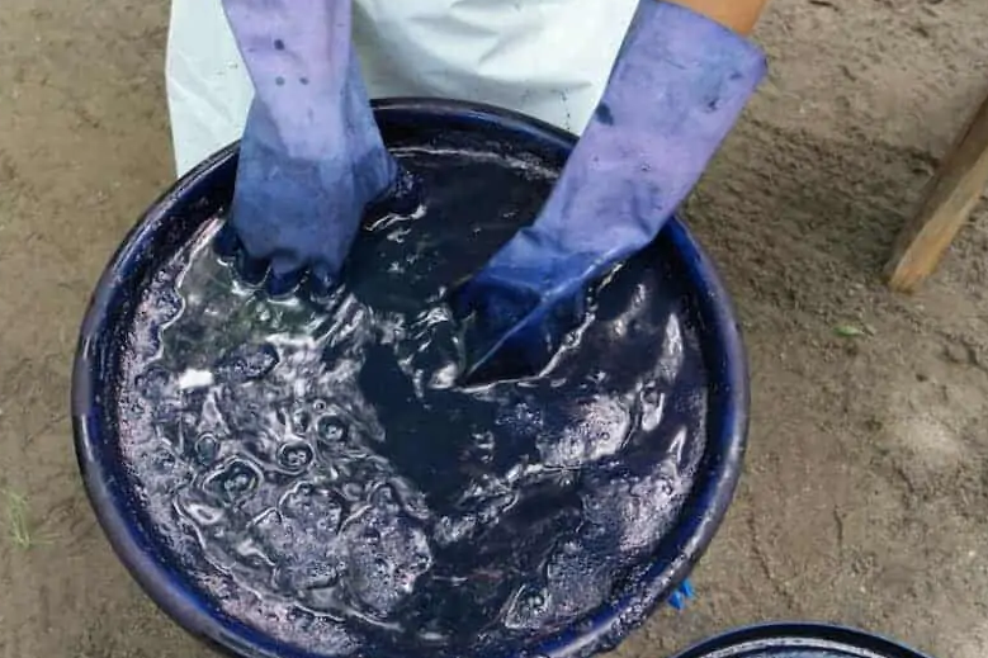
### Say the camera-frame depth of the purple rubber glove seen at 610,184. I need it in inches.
39.6 inches.

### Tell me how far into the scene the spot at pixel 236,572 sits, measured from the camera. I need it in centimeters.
96.6 centimeters.

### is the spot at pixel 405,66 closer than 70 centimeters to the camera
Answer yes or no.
No.

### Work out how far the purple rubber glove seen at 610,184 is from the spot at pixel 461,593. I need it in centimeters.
25.2 centimeters.

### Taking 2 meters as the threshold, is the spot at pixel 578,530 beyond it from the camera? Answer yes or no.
No.

